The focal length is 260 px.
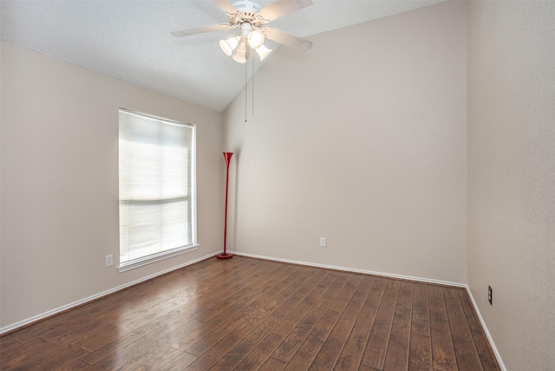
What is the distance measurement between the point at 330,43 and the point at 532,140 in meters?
2.94

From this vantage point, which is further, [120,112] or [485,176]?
[120,112]

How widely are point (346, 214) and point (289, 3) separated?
2512mm

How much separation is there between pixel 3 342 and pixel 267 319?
201 centimetres

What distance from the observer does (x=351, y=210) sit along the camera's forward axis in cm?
349

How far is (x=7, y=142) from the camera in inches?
83.6

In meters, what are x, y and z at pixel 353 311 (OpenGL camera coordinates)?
(0.72, -1.19, -2.47)

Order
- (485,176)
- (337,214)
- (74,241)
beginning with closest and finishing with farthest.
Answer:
(485,176)
(74,241)
(337,214)

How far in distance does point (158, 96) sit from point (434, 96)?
3.40 metres

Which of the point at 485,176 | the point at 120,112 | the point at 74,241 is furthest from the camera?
the point at 120,112

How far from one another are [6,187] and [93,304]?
132 centimetres

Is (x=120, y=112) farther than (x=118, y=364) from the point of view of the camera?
Yes

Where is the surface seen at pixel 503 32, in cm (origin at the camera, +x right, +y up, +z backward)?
(149, 101, -173)

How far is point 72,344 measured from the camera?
1.97m

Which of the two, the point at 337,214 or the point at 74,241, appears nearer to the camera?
the point at 74,241

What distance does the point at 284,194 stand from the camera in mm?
3959

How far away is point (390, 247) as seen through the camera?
3.28 metres

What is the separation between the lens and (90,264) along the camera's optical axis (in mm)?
2688

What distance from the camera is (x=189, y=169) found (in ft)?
13.0

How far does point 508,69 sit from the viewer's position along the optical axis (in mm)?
1619

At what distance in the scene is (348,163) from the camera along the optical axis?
3.50 m

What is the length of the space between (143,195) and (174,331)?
5.83ft

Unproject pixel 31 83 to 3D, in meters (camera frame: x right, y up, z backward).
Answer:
(-2.13, 0.88, -2.27)
